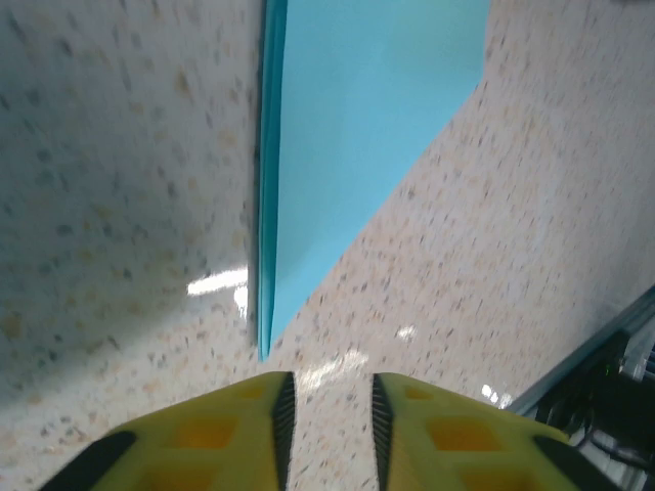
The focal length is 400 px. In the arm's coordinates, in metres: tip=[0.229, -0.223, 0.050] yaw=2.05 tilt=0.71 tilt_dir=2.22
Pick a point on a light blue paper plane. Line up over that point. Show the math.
Light blue paper plane: at (364, 77)
Where the gripper would land: (247, 319)
Offset right in the picture ≈ 0.045 m
Offset up in the picture ≈ 0.070 m
Picture right, in the arm's axes = (cos(yaw), sin(yaw)) = (cos(2.05), sin(2.05)) = (-0.461, 0.887)
Picture up, in the arm's axes = (-sin(yaw), cos(yaw)) = (-0.887, -0.461)
Move = offset right · picture right + offset up · picture up = 0.045 · (-0.461, 0.887) + 0.070 · (-0.887, -0.461) = (-0.083, 0.008) m
Target = tip + move = (0.229, -0.223) + (-0.083, 0.008) = (0.146, -0.215) m
Distance to move = √((-0.083)² + 0.008²) = 0.083 m
Lined up before the move (within 0.02 m)? 0.083 ≥ 0.02, so no
